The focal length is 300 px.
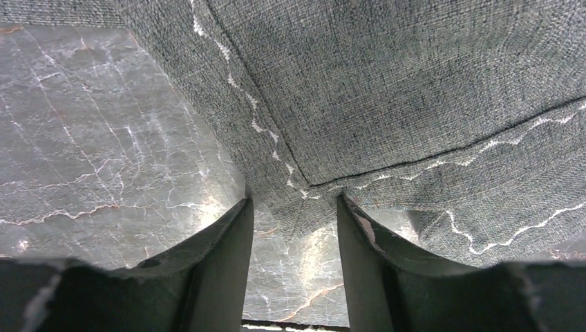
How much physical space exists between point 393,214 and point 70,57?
0.16 metres

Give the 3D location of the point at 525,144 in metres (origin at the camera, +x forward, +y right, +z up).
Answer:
(0.134, 0.103, 0.010)

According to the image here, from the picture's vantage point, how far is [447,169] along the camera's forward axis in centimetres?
14.0

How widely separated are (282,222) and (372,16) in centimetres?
10.4

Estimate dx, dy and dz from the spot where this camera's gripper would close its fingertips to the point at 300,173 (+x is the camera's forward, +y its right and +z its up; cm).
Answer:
(-0.8, 0.3, 1.6)

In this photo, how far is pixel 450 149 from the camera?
13.5 centimetres

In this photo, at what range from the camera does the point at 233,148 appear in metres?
0.13

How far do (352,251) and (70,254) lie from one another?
0.16 meters

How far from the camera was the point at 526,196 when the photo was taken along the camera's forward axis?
15.3cm

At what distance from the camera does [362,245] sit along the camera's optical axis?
8.6 cm

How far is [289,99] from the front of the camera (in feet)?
0.40

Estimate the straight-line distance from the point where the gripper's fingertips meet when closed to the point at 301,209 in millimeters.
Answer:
6

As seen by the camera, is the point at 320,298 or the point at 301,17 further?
the point at 320,298

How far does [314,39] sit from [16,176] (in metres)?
0.15

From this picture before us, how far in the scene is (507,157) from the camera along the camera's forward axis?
0.449 ft

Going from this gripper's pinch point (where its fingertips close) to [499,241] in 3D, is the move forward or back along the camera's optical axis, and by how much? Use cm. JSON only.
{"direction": "forward", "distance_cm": 1.9}

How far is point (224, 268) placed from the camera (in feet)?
0.28

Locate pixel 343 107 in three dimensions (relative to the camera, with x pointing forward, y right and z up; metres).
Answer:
(0.124, 0.019, 0.025)

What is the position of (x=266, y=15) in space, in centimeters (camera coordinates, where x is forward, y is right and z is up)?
(10.6, -1.1, 5.4)

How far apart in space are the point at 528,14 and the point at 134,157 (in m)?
0.17

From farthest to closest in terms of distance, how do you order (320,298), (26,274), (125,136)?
(320,298) > (125,136) > (26,274)

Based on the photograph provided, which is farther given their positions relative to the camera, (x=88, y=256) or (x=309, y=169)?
(x=88, y=256)

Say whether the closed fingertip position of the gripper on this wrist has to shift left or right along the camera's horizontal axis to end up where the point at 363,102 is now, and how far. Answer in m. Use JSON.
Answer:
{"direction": "right", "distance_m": 0.029}

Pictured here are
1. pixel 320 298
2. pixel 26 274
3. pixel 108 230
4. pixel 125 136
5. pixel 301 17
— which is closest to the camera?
pixel 26 274

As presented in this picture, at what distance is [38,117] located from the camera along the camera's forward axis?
0.408ft

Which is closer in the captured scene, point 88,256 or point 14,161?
point 14,161

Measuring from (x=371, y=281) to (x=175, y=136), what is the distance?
0.10 meters
